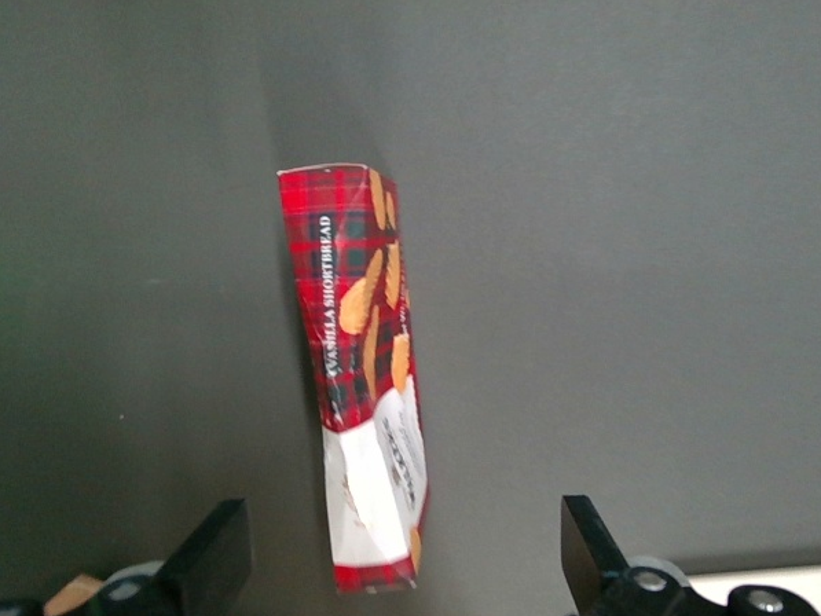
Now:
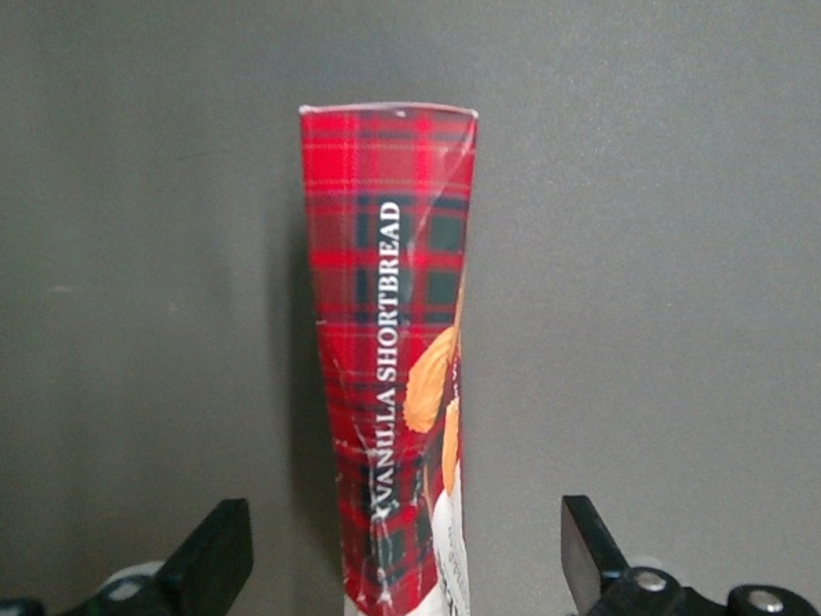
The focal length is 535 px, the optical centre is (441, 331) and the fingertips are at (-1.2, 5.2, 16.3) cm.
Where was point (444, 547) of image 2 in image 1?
[395, 421]
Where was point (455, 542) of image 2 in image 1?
[407, 424]
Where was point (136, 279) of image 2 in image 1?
[199, 271]
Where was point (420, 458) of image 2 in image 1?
[353, 348]
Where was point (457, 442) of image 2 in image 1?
[408, 362]
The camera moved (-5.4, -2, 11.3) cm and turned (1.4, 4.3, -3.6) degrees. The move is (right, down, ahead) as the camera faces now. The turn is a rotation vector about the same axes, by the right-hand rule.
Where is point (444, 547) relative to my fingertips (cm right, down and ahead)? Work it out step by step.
Same point in image 1: (395, 421)
Lens distortion: small
Without the rotation = (395, 421) rotated by (-1.4, -4.3, 3.6) degrees = (348, 431)
Parallax in y = 431 - 547 = -116 px
Pixels from centre = 431 - 331 = 100 px
Depth = (focal length * move down - pixels from centre * move ahead) / parallax = (535 * (-2) - 100 * 11.3) / (-116) = (-1070 - 1130) / (-116) = -2200 / (-116) = 19.0 cm
Right of the camera = (x - centre x) * depth / focal length = (444 - 441) * 19.0 / 535 = 0.1 cm
Down from the camera = (y - centre y) * depth / focal length = (547 - 331) * 19.0 / 535 = 7.7 cm
From the fingertips = (right, down, depth) - fingertips = (0.1, 7.7, 19.0) - (-1.2, 5.2, 16.3) = (1.3, 2.5, 2.7) cm
Between the fingers? no
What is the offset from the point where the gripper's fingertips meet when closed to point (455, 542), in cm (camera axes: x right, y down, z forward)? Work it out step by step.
Same point in image 1: (407, 424)
Lens distortion: small
Without the rotation = (407, 424) rotated by (-1.4, -4.3, 3.6) degrees = (360, 435)
Parallax in y = 435 - 542 = -107 px
Pixels from centre = 435 - 331 = 104 px
Depth = (focal length * move down - pixels from centre * move ahead) / parallax = (535 * (-2) - 104 * 11.3) / (-107) = (-1070 - 1175.2) / (-107) = -2245.2 / (-107) = 21.0 cm
Right of the camera = (x - centre x) * depth / focal length = (455 - 441) * 21.0 / 535 = 0.5 cm
Down from the camera = (y - centre y) * depth / focal length = (542 - 331) * 21.0 / 535 = 8.3 cm
From the fingertips = (right, down, depth) - fingertips = (0.5, 8.3, 21.0) - (-1.2, 5.2, 16.3) = (1.7, 3.1, 4.7) cm
Between the fingers? no
